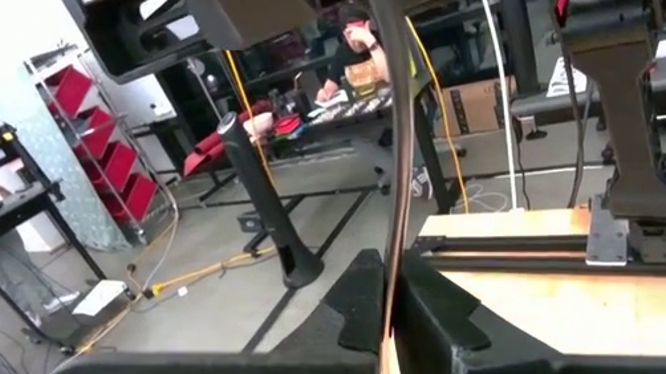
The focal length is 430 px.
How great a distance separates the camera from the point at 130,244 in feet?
12.880

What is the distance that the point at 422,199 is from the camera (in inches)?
105.68

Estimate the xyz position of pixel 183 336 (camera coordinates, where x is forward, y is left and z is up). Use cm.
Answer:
(245.2, 85.8, -85.9)

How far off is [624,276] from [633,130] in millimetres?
237

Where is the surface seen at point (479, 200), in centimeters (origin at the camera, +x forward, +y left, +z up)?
(247.9, -85.3, -8.1)

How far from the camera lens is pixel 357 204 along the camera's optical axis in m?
3.057

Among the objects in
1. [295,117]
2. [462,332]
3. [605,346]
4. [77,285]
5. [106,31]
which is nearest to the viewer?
[462,332]

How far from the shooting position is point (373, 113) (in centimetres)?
204.7

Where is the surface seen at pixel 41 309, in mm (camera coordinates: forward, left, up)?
(2904, 1983, -836)

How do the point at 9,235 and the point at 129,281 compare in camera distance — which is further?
the point at 129,281

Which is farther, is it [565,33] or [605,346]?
[605,346]

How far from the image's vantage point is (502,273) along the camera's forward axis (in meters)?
0.693

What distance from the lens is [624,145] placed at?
0.493 meters

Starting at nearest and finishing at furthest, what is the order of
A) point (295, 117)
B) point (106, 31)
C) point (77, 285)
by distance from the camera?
point (106, 31)
point (295, 117)
point (77, 285)

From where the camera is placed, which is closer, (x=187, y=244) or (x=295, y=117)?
(x=295, y=117)

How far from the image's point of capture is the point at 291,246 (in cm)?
241.7

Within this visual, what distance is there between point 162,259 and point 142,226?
687 millimetres

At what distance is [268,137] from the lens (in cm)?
247.1

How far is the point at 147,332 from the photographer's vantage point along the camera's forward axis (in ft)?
8.621

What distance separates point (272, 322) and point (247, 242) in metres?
1.055

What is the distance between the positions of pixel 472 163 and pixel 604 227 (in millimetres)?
2308

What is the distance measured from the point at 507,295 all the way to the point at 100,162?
382.8 cm

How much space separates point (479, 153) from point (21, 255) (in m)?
3.165
